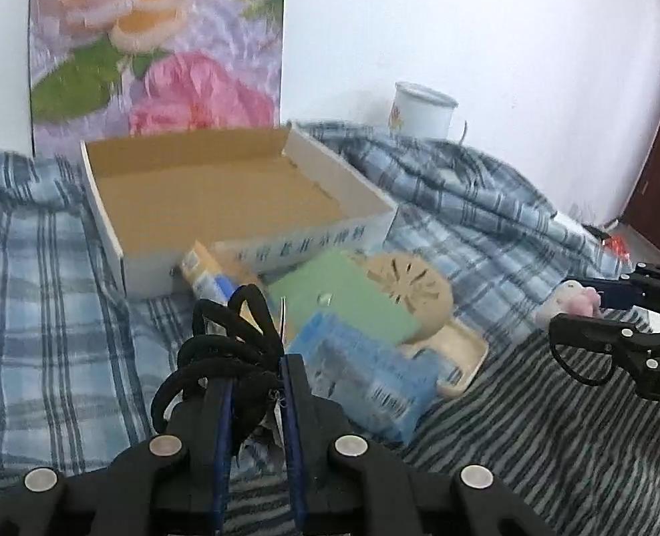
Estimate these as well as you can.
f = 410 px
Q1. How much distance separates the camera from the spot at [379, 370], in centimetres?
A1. 20 centimetres

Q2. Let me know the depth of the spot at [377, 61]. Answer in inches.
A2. 25 inches

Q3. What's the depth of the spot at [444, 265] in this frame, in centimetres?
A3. 38 centimetres

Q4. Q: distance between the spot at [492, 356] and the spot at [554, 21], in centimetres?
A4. 107 centimetres

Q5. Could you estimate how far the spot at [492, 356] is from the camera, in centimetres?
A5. 29 centimetres

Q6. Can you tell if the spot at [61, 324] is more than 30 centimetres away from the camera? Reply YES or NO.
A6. NO

